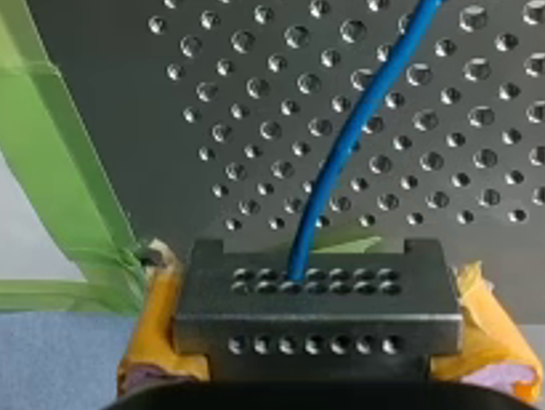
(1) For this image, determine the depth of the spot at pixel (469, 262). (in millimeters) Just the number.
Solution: 345
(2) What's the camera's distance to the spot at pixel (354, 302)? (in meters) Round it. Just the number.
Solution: 0.10
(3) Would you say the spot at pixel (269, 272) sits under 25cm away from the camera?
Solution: yes
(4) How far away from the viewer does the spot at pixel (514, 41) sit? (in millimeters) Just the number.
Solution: 270
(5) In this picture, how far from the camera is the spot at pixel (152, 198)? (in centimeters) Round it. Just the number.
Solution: 36
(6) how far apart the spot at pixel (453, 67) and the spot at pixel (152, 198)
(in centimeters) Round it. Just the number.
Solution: 15
